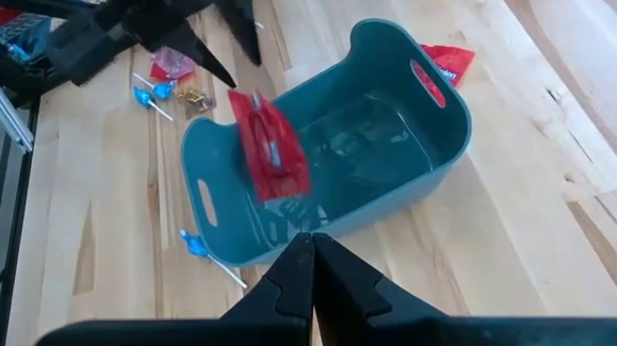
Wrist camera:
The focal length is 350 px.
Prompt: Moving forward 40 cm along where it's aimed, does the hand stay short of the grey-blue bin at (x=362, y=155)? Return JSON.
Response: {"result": false}

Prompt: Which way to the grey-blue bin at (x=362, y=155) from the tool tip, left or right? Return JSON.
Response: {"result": "right"}

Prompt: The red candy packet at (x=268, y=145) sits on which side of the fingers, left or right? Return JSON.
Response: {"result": "left"}

